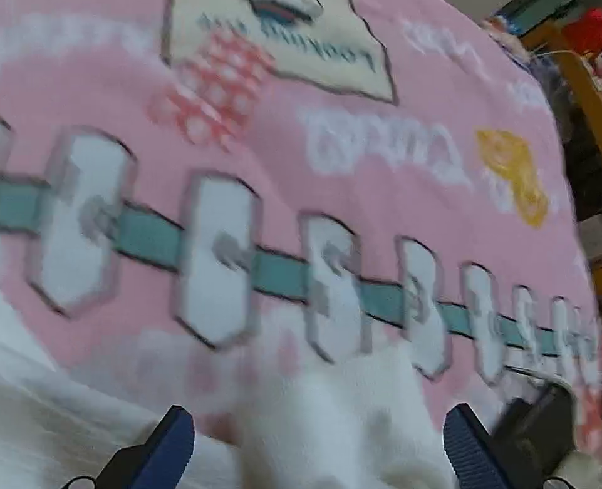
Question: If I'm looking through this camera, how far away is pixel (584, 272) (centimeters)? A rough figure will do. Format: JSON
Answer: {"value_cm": 33}

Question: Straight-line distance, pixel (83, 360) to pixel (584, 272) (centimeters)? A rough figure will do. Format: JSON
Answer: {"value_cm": 44}

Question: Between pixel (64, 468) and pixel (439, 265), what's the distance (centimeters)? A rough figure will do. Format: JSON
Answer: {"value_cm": 21}

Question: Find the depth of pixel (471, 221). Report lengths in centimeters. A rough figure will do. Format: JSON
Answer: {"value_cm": 24}

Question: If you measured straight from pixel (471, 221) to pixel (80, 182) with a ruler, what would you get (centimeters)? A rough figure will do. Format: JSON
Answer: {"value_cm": 23}

